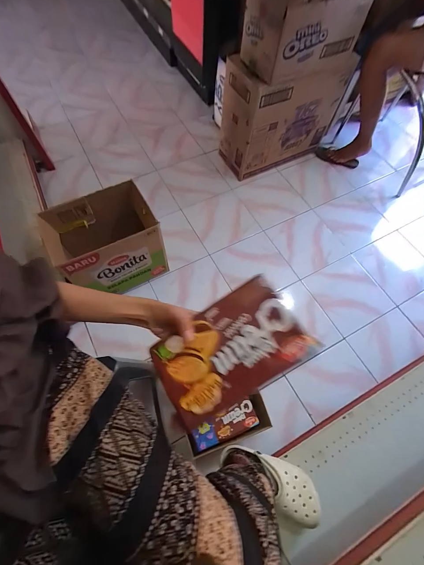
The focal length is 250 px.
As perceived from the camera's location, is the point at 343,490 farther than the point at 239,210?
No

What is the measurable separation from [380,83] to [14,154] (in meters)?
1.610

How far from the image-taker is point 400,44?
3.505 feet

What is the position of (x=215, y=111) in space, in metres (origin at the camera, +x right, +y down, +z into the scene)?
(0.018, -0.895, 1.342)

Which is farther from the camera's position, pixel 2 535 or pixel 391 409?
pixel 391 409

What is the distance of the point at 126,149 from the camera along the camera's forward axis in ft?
4.236

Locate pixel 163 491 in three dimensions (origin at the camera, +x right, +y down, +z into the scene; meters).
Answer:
(-0.056, 0.242, 0.281)

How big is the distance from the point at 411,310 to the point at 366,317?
0.623 feet

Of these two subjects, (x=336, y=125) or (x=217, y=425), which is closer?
(x=217, y=425)

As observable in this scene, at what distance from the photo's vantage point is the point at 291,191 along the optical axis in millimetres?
1334

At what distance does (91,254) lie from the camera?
0.756 metres

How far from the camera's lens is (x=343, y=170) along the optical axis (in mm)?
1397

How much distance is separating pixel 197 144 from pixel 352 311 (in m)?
1.096

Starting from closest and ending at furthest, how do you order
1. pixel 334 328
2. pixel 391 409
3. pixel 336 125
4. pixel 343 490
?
pixel 343 490 < pixel 391 409 < pixel 334 328 < pixel 336 125

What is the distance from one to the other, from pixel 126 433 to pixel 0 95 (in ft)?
4.273

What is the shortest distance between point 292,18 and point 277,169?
2.110ft

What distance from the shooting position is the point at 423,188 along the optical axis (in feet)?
5.005

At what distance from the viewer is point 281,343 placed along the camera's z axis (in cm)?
30.5

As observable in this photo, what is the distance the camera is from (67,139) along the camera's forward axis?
126.8 cm

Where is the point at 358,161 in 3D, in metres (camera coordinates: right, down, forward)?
(0.769, -0.636, 1.362)

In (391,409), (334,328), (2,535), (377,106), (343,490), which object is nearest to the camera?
(2,535)

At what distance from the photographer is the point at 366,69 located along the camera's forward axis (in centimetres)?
115.0

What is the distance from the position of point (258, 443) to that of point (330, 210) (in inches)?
42.82
